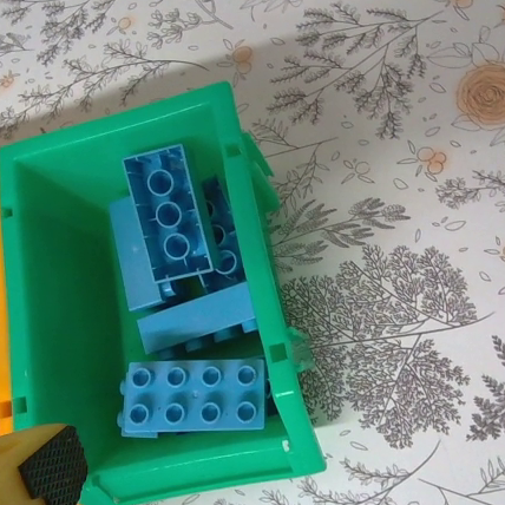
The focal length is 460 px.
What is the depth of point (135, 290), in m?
0.242
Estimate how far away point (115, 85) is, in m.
0.312
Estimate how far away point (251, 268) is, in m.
0.188
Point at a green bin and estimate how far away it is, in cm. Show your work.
Location: (111, 144)
Edges: (107, 116), (176, 495)
Span in the image = sqrt((176 - 107)^2 + (495 - 116)^2) = 385 px
Actual span ≈ 18.2 cm
Depth = focal length * actual span / span in the image = 460 * 18.2 / 385 = 21.7 cm
